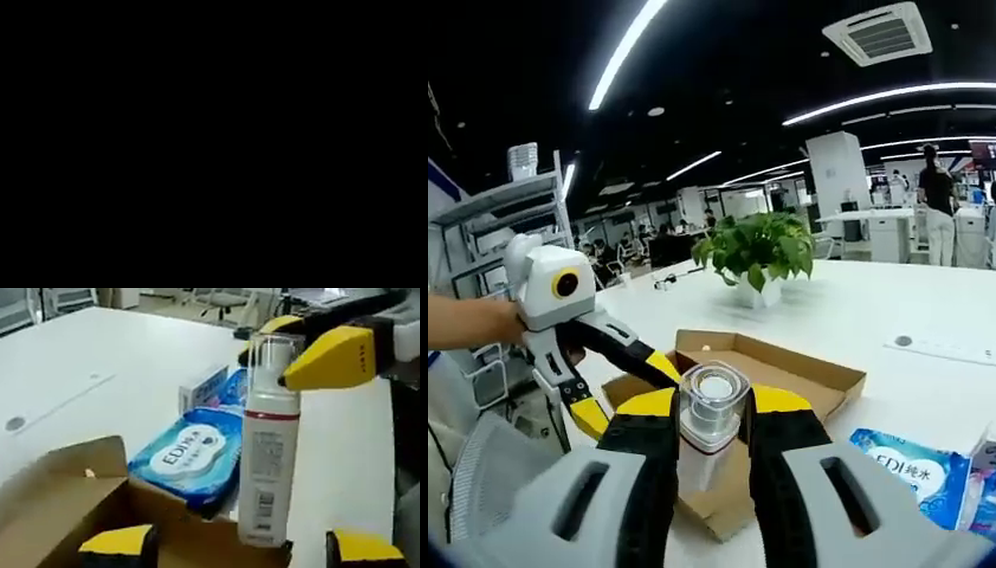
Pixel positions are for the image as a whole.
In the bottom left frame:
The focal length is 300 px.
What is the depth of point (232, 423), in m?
0.413
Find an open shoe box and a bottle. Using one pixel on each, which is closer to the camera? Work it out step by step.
Open shoe box: pixel (61, 557), depth: about 17.1 cm
Bottle: pixel (270, 441), depth: about 14.3 cm
Depths: 14.3 < 17.1
Closer to the camera: bottle
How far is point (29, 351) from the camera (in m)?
0.689
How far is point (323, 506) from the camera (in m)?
0.346
